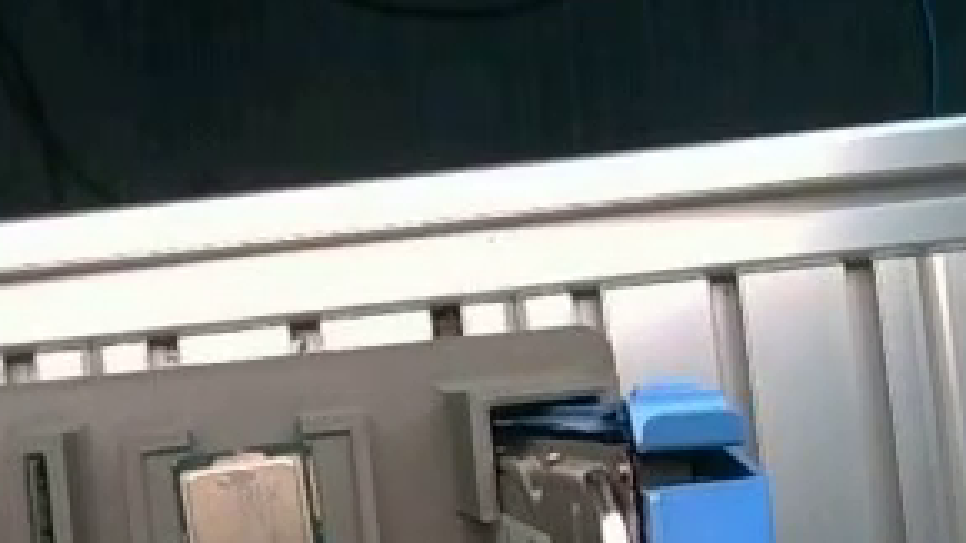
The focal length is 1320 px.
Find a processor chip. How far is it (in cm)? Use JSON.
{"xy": [251, 511], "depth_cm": 34.8}
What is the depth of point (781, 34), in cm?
122.6
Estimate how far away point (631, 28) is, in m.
1.22
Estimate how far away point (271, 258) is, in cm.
37.1
